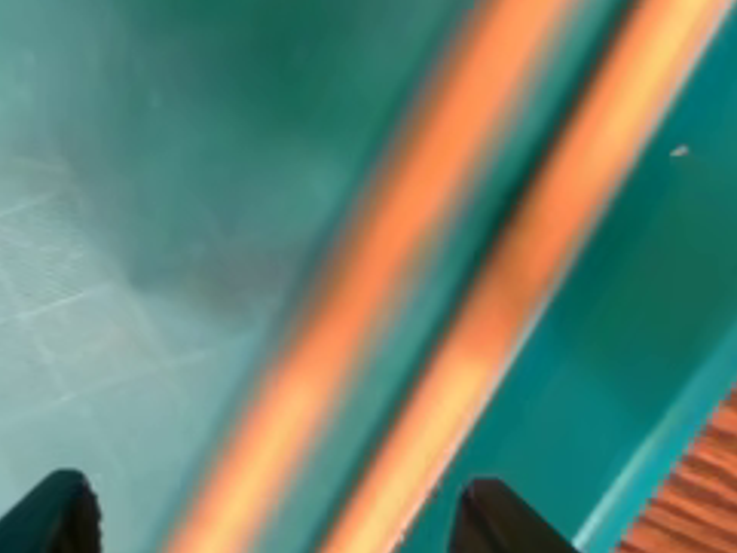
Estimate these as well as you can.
- What distance is the spot at [160, 178] from the camera at? Use centimeters.
- 11.0 cm
- How long would a straight line from the spot at [319, 111] to the spot at [405, 41] be? Use centimeters.
- 1.2 cm
- What's the depth to the spot at [374, 38]? Use centimeters.
- 10.5 cm
- distance from camera to the spot at [328, 355]? Use centimeters.
- 12.3 cm
